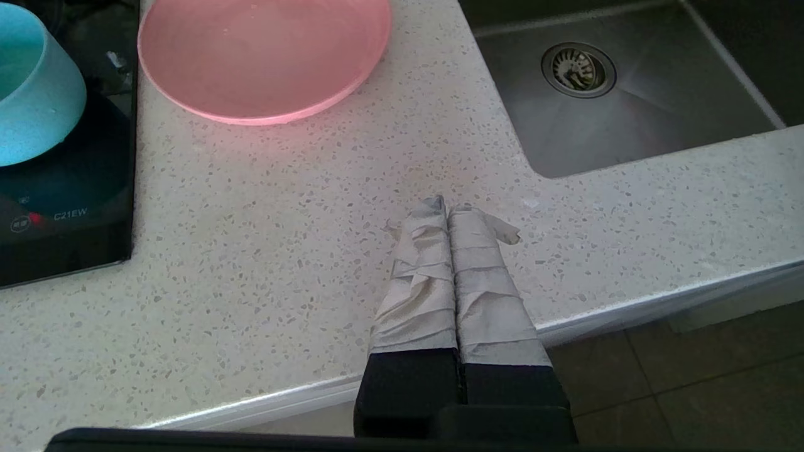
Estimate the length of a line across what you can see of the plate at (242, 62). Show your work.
Actual size ≈ 17.7 cm
Endpoints: (140, 62), (377, 62)
Apparent size = 377 - 140 = 237 px
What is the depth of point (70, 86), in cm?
29.8
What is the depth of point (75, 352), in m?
0.246
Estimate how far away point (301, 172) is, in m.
0.303
